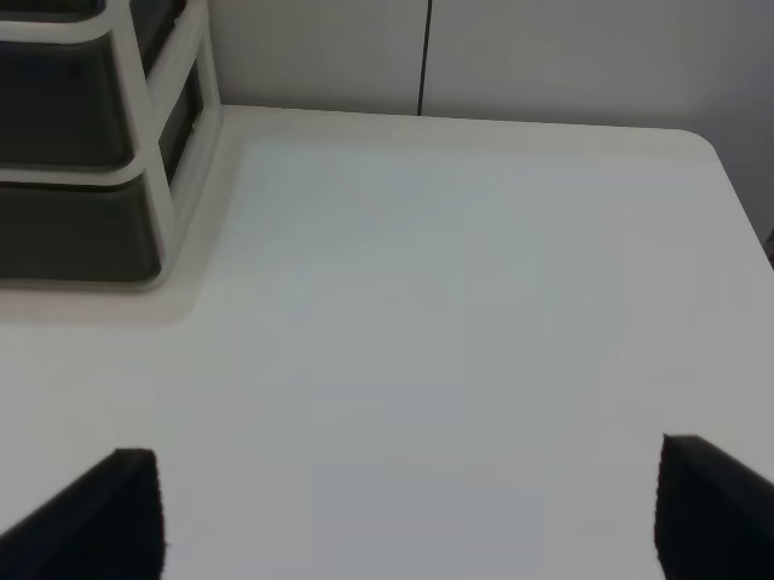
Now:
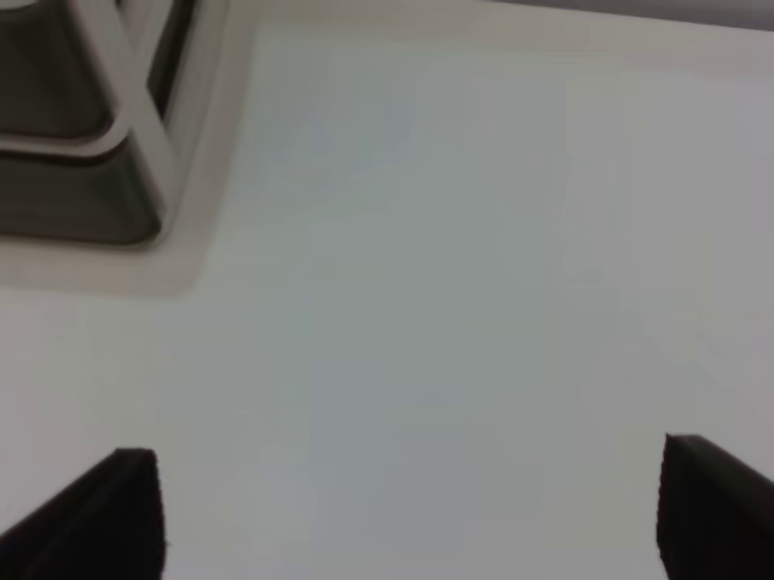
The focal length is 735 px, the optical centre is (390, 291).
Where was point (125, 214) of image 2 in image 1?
[133, 251]
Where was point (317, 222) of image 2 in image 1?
[290, 269]
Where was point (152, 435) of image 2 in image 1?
[150, 423]
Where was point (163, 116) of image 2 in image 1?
[169, 183]
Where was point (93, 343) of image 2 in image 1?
[100, 358]
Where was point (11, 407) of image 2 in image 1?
[26, 407]
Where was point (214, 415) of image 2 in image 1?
[204, 406]
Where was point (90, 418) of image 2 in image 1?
[95, 412]
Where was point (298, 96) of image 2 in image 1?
[273, 188]
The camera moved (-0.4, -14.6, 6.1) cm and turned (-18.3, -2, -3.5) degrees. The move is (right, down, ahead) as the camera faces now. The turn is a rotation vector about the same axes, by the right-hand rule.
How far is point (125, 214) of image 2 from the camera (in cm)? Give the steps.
Match in image 1: (133, 251)
Lens distortion: small
Corrected for the turn = (133, 251) rotated by (18.3, 2, 3.5) degrees = (154, -12)
Disparity in y = -12 - 214 = -226 px
Pixels from centre = -12 - 291 = -303 px
Depth = (focal length · move down - pixels from centre · move ahead) / disparity = (735 · (-14.6) - (-303) · 6.1) / (-226) = (-10731 - (-1848.3)) / (-226) = -8882.7 / (-226) = 39.3 cm
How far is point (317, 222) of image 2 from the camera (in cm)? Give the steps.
Match in image 1: (290, 269)
Lens distortion: small
Corrected for the turn = (290, 269) rotated by (18.3, 2, 3.5) degrees = (320, 18)
Disparity in y = 18 - 222 = -204 px
Pixels from centre = 18 - 291 = -273 px
Depth = (focal length · move down - pixels from centre · move ahead) / disparity = (735 · (-14.6) - (-273) · 6.1) / (-204) = (-10731 - (-1665.3)) / (-204) = -9065.7 / (-204) = 44.4 cm
